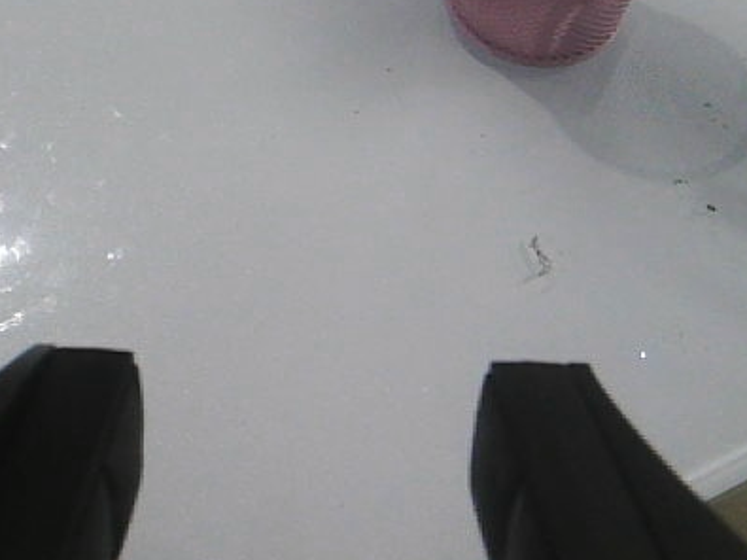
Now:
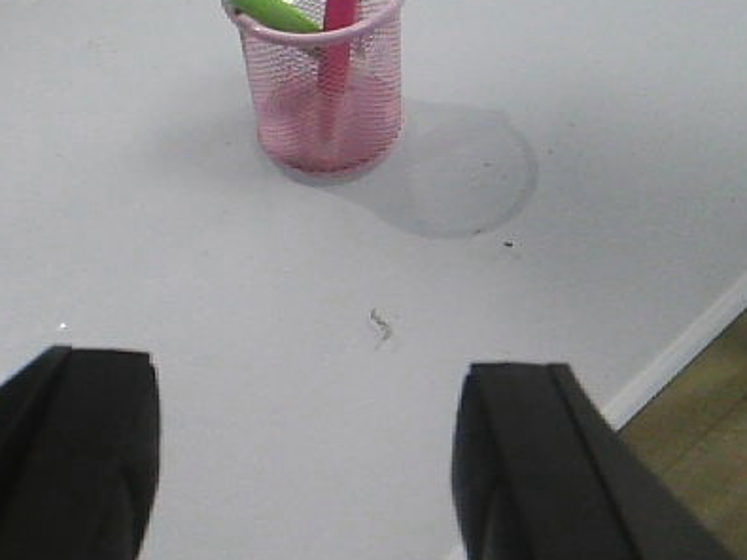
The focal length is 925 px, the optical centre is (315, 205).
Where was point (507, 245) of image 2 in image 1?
[710, 208]
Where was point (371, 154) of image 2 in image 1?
[575, 51]
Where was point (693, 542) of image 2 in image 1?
on the gripper
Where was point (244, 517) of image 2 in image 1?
[334, 427]
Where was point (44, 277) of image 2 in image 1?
[166, 82]
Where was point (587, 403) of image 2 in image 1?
on the gripper
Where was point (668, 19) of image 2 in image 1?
out of view
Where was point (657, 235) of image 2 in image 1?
out of view
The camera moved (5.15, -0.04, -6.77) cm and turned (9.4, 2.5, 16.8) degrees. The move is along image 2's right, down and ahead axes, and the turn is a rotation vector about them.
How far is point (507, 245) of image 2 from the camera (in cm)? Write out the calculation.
In image 1: (710, 208)
Lens distortion: small
With the camera's turn undone = (710, 208) rotated by (-9.4, -2.5, -16.8) degrees = (671, 250)
Parallax in x = 671 - 507 = 164 px
Pixels from centre = 671 - 315 = 356 px
Depth = (focal length * move right - pixels from centre * move ahead) / parallax = (925 * 5.15 - 356 * (-6.77)) / 164 = (4763.75 - (-2410.12)) / 164 = 7173.87 / 164 = 43.7 cm
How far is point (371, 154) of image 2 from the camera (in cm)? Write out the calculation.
In image 1: (575, 51)
Lens distortion: small
With the camera's turn undone = (575, 51) rotated by (-9.4, -2.5, -16.8) degrees = (496, 142)
Parallax in x = 496 - 371 = 125 px
Pixels from centre = 496 - 315 = 181 px
Depth = (focal length * move right - pixels from centre * move ahead) / parallax = (925 * 5.15 - 181 * (-6.77)) / 125 = (4763.75 - (-1225.37)) / 125 = 5989.12 / 125 = 47.9 cm
